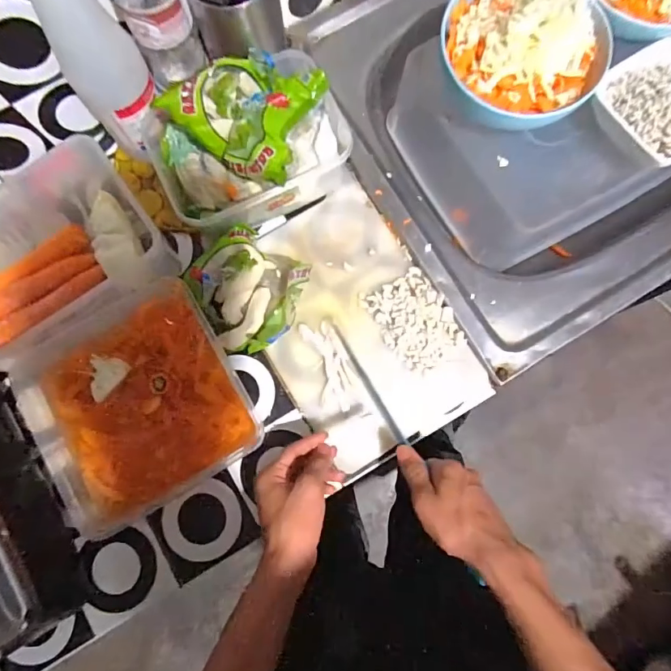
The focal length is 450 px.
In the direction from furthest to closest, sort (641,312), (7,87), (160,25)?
(641,312) → (7,87) → (160,25)

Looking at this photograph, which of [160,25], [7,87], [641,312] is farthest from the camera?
[641,312]

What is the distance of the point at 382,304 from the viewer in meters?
0.518

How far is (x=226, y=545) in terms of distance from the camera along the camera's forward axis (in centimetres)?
49.2

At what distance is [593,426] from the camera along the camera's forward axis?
1.319 meters

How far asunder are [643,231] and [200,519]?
598mm

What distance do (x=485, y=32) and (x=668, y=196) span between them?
316 mm

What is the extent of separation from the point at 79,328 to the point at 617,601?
1468 mm

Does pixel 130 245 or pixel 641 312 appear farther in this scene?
pixel 641 312

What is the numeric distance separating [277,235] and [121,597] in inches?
17.06

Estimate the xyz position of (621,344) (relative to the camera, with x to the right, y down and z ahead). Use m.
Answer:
(0.820, 0.027, 1.304)

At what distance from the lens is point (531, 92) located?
1.478 feet

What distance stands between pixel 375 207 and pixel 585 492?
1187 millimetres

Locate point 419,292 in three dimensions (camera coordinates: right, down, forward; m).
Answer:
(0.095, -0.049, 0.517)

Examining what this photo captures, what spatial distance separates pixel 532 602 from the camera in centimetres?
33.7

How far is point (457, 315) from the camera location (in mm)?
513

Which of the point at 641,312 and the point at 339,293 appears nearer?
the point at 339,293

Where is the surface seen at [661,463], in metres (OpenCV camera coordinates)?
(0.936, 0.366, 1.304)

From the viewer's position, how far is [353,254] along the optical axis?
0.530 meters

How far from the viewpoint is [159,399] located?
47.8 cm

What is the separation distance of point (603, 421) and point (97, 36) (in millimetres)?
1444

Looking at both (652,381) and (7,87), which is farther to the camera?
(652,381)

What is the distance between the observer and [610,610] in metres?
1.234
